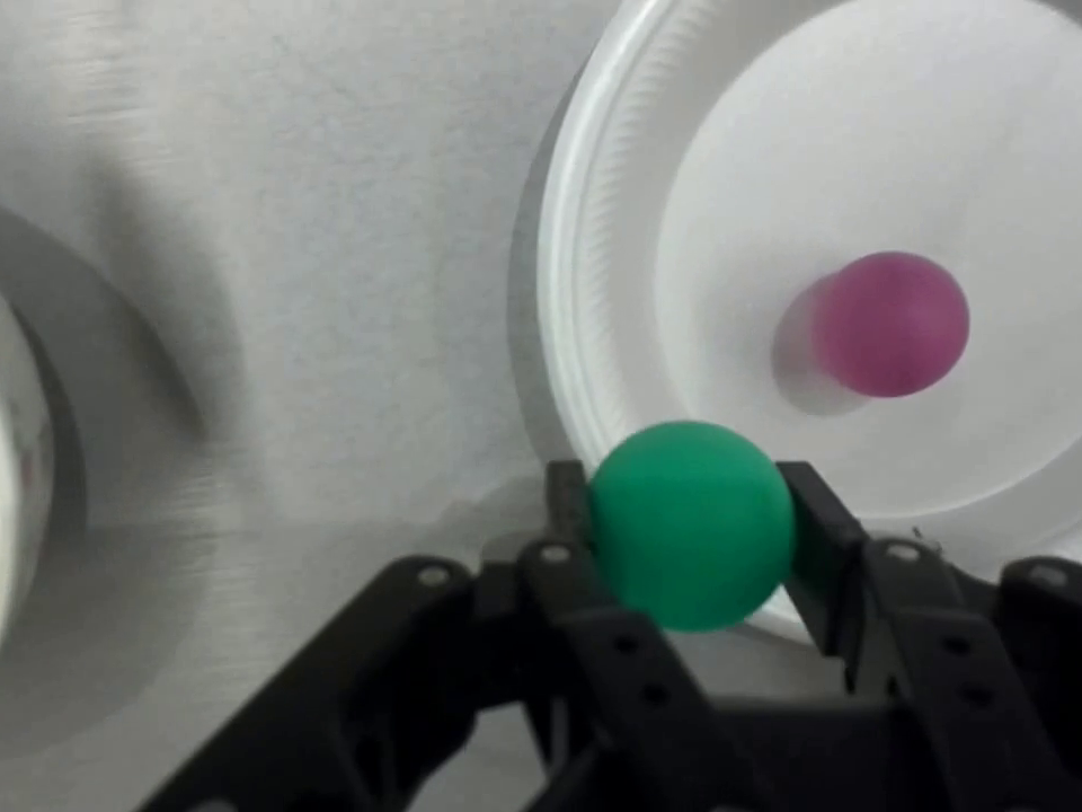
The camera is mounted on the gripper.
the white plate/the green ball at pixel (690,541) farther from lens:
the white plate
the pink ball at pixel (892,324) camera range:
21.0 centimetres
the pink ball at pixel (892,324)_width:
4.2 centimetres
